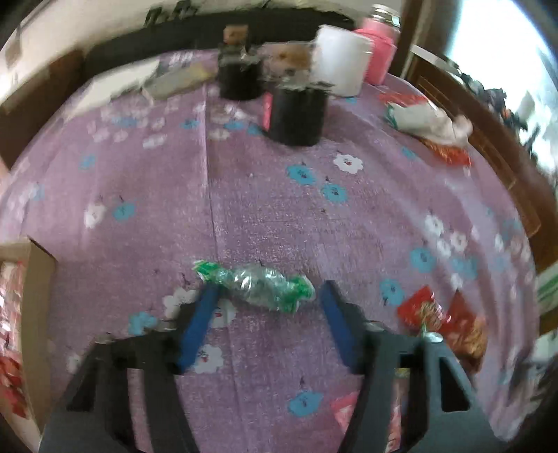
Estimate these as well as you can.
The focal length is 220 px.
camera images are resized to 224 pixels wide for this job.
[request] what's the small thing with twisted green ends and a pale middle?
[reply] a wrapped candy
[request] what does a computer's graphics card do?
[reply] it handles the calculations needed to draw images and video on the screen.
[request] Estimate, in the real 3D scene, the distance from point 302,128 to the purple flowered tablecloth at 279,216. I need it in cm.
[reply] 8.8
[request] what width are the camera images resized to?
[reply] 224 pixels
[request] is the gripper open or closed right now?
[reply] it's open, with its two dark fingers spread apart.
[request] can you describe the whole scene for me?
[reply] a table with a purple flowered cloth has a green-ended wrapped candy near the middle and some red wrapped items off to the right. at the back there are dark containers, a white cup-like container and a pink bottle. two dark gripper fingers reach in from the bottom, and part of a cardboard box shows on the left.
[request] distance camera point 256,256
I need it in cm.
[reply] 13.4
[request] Quick one: depth of point 302,128? I need it in cm.
[reply] 17.6
